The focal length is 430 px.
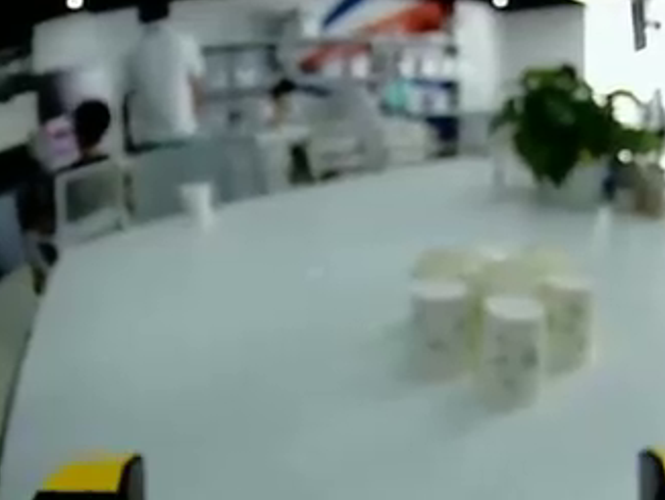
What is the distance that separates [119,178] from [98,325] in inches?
68.27

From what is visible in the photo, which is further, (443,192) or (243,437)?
(443,192)

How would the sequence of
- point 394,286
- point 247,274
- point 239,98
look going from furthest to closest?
point 239,98, point 247,274, point 394,286

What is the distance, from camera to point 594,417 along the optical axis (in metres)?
0.30

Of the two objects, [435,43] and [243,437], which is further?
[435,43]

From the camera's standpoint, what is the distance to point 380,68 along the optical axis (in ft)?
18.09

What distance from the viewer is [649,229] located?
0.70 m

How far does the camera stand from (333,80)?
532.0 centimetres

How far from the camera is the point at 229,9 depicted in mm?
4637

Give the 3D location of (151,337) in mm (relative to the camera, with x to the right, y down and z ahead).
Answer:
(-235, 109, 519)

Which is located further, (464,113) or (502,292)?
(464,113)

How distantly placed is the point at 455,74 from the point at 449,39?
1.879 ft

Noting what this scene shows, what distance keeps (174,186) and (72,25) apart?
4.30 meters

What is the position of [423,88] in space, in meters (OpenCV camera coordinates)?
(1.197, -2.214, 5.573)

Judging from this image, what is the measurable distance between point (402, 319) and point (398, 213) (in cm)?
45.6

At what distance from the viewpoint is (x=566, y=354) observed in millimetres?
373

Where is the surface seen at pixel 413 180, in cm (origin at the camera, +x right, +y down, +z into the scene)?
(23.0, -20.1, 122.9)

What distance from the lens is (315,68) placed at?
5.21 m

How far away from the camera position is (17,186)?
10.984ft

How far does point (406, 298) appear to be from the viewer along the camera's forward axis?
549 millimetres

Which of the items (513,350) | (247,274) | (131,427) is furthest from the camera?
(247,274)

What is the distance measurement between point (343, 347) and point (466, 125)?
232.41 inches

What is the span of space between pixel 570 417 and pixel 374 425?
0.17 metres
